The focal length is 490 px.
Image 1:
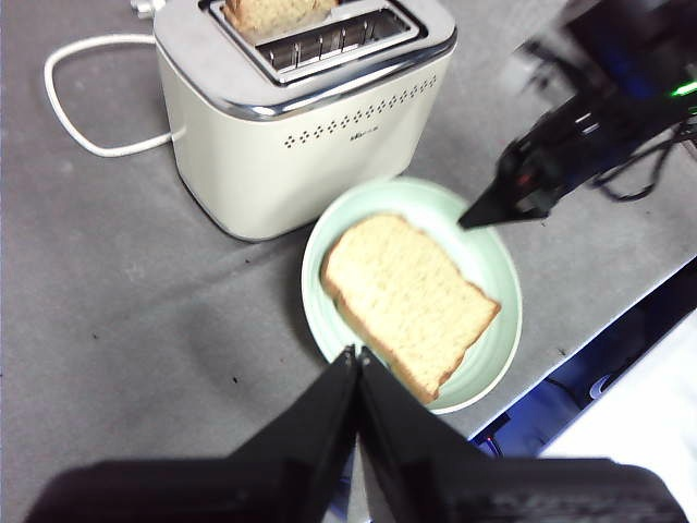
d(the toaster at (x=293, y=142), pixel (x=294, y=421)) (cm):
32.4
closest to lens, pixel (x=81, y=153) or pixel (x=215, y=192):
pixel (x=215, y=192)
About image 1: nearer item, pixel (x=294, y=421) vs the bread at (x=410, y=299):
pixel (x=294, y=421)
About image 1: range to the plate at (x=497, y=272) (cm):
48.4
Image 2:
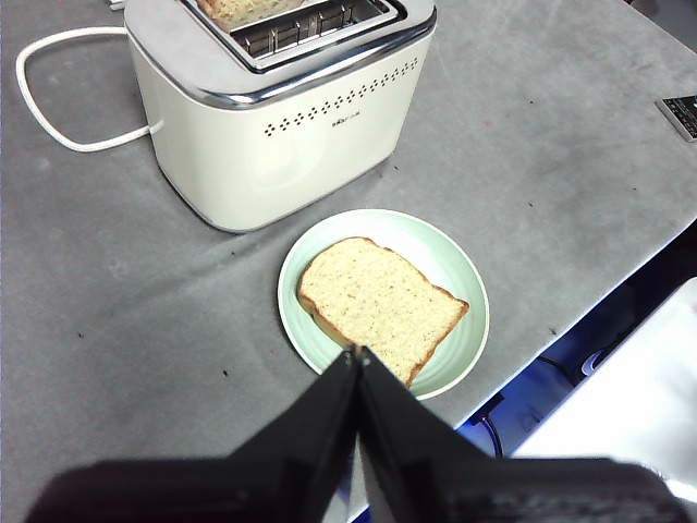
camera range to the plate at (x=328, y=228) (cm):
50.0
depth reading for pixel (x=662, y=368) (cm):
50.1
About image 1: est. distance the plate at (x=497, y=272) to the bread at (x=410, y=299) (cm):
10.1
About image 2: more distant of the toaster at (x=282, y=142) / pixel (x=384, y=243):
pixel (x=384, y=243)
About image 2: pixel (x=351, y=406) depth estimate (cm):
10.8
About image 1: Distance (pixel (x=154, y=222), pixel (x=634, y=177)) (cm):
59.5
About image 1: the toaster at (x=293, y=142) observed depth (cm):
38.8
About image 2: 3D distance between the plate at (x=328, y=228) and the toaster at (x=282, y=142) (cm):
12.3
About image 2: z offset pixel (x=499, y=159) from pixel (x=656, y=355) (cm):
10.3
